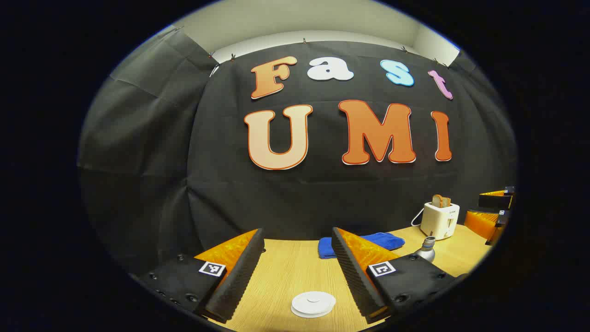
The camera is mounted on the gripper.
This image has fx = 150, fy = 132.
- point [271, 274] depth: 37 centimeters
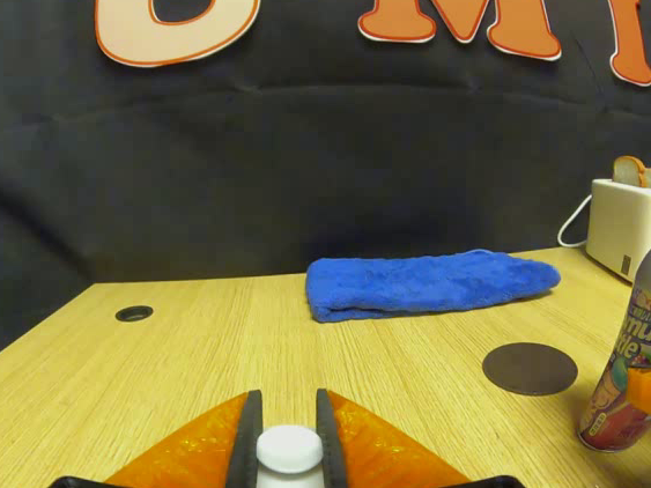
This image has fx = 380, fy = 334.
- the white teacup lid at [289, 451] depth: 10 centimeters
